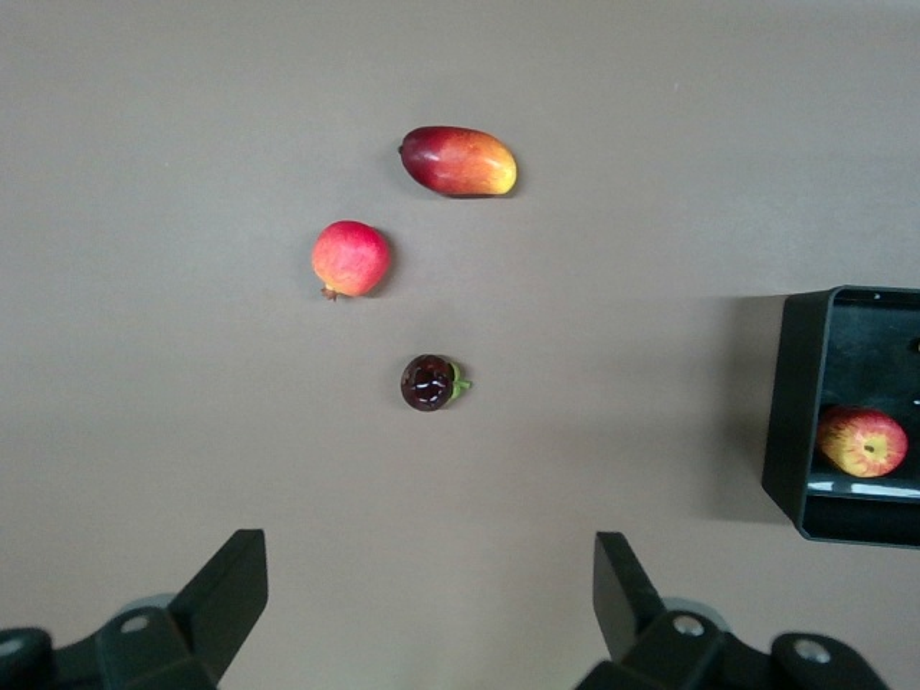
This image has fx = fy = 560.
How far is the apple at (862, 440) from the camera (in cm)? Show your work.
Actual size ≈ 6.8 cm
Edge pixels: (862, 407), (862, 476)
Apparent size = 476 − 407 = 69 px
Depth = focal length × actual size / apparent size = 560 × 6.8 / 69 = 55.2 cm
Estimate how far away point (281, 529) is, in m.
0.68
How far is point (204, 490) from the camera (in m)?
0.68
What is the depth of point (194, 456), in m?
0.68
